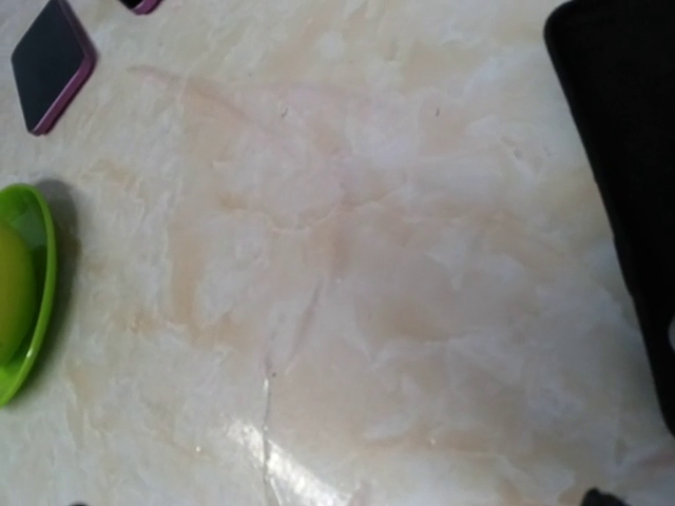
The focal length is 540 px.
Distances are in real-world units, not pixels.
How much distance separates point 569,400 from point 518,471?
0.027 meters

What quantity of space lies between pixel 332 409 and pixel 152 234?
0.441ft

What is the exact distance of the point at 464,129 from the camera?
189mm

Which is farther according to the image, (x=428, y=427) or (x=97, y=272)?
(x=97, y=272)

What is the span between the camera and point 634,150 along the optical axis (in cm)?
15.2

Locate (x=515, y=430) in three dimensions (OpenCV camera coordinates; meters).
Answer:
(0.056, 0.054, 0.156)

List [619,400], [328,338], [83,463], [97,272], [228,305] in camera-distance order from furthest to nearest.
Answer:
[97,272]
[83,463]
[228,305]
[328,338]
[619,400]

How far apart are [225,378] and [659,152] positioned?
180 mm

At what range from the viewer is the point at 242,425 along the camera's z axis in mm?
207

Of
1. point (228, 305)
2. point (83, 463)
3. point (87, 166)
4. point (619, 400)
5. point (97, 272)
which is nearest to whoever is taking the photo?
point (619, 400)

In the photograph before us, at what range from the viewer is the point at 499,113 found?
0.602ft

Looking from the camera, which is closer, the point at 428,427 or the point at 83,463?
the point at 428,427

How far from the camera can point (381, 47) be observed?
21.8 cm

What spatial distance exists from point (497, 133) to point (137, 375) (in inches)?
7.55

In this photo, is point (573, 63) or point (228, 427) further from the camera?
point (228, 427)

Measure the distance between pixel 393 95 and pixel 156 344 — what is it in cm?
15.4

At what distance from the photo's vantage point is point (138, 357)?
24.7cm

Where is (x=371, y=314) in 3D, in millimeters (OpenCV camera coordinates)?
(14, 22, 190)

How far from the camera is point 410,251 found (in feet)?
0.619

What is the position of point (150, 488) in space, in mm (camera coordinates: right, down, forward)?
(-82, 106, 224)

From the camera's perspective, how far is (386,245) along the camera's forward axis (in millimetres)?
194

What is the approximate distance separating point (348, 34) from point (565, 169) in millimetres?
117

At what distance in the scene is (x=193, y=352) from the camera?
0.753 ft
